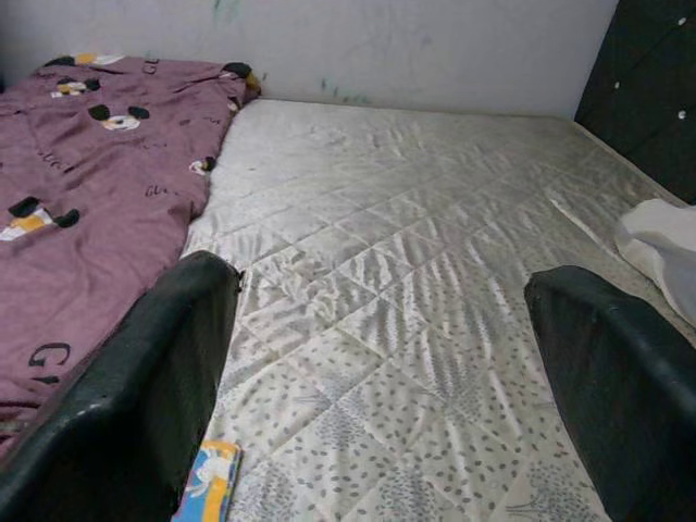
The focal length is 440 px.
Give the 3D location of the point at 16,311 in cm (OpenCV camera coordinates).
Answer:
(-42.9, 6.9, 57.4)

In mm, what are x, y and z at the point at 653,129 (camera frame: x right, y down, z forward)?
(789, -333, 1143)

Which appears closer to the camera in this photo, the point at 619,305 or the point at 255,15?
the point at 619,305

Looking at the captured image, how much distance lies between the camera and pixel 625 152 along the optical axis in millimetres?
1233

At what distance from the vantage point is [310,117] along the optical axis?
1297 millimetres

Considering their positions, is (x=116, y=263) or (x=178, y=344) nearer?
(x=178, y=344)

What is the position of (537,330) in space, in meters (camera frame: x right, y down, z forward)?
(0.044, 0.017, 0.103)

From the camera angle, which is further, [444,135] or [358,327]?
[444,135]

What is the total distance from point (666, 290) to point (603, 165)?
56.9cm

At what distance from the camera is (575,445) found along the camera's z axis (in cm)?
8.6

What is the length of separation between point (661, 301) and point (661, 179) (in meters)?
0.519

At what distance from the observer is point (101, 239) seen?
708 mm

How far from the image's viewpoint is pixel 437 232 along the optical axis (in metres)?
0.855

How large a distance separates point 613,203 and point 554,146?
320mm

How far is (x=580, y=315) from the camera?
8.2 cm

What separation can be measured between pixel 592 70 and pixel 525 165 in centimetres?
51.5

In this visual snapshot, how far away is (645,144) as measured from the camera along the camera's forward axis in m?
1.165

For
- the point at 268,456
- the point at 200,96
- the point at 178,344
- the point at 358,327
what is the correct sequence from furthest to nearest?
the point at 200,96 > the point at 358,327 > the point at 268,456 > the point at 178,344

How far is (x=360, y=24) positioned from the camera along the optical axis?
1306mm

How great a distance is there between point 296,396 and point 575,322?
487 millimetres

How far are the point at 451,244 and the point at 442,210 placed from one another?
4.86 inches

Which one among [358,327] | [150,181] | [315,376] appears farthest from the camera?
[150,181]

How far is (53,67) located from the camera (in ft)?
4.095
